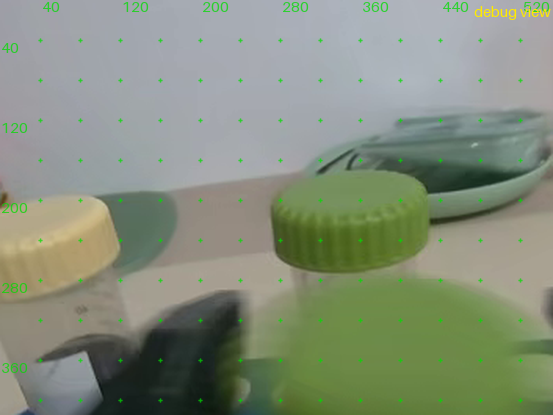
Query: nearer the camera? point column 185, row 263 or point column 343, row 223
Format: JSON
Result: {"value": "point column 343, row 223"}
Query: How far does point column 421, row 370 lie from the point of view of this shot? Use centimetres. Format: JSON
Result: {"value_cm": 7.9}
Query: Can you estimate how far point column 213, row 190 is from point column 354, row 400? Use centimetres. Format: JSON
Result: {"value_cm": 51.4}
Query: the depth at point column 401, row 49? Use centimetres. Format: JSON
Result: {"value_cm": 57.0}
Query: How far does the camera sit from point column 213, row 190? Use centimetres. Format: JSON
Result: {"value_cm": 58.5}
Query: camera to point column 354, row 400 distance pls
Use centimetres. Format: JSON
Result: {"value_cm": 7.7}
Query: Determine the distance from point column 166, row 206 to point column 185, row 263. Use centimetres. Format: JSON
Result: {"value_cm": 14.1}
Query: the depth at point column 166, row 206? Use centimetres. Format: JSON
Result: {"value_cm": 56.1}
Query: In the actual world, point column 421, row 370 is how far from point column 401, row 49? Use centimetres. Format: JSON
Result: {"value_cm": 52.7}
